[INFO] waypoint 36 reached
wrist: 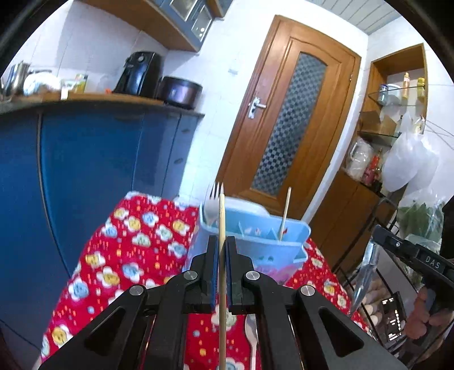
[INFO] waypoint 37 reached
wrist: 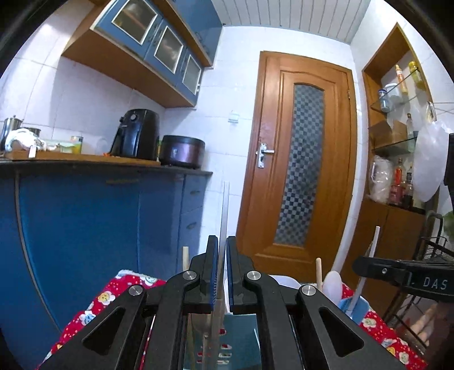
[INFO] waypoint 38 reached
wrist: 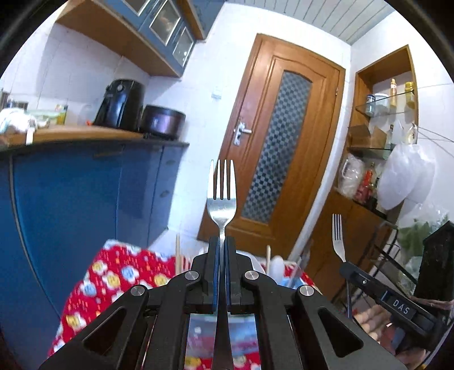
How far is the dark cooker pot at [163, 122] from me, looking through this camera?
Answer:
1015 mm.
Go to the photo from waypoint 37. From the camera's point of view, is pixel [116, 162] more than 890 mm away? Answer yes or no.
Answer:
No.
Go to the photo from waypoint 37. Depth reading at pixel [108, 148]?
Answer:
888 mm.
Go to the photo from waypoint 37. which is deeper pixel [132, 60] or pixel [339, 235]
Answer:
Pixel [339, 235].
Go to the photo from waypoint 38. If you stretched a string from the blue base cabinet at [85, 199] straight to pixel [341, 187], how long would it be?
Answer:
1429 mm.
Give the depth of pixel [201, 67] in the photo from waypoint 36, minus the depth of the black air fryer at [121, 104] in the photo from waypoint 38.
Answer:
492 mm.
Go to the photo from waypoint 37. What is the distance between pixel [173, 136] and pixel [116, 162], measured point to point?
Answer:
678 mm.
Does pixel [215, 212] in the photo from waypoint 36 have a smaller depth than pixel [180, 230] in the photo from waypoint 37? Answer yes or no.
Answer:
Yes.
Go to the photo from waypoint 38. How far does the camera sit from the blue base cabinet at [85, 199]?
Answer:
444 mm.
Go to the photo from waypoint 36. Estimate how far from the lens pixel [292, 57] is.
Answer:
999 mm.
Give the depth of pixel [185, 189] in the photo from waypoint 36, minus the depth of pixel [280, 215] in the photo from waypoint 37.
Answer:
352 mm.
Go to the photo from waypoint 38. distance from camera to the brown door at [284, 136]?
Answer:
1248 mm.
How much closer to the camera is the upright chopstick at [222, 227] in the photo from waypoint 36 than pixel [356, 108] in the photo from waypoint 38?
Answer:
838 mm.
